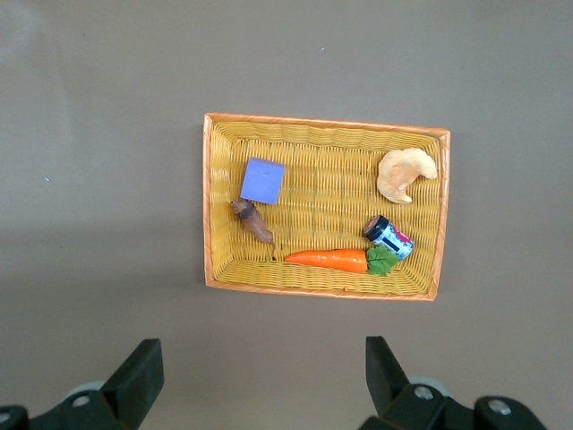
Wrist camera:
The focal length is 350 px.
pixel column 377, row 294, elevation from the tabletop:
5.7 centimetres
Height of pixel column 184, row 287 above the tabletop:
0.0 centimetres
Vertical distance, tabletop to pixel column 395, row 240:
4.6 centimetres
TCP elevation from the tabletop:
46.8 centimetres
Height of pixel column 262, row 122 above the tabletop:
6.8 centimetres
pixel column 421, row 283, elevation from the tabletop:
4.0 centimetres
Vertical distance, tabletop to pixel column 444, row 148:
5.9 centimetres
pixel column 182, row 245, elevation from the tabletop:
0.0 centimetres
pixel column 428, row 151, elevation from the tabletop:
4.7 centimetres
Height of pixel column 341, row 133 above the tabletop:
5.0 centimetres
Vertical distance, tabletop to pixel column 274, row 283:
5.4 centimetres
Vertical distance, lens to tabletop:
62.3 centimetres
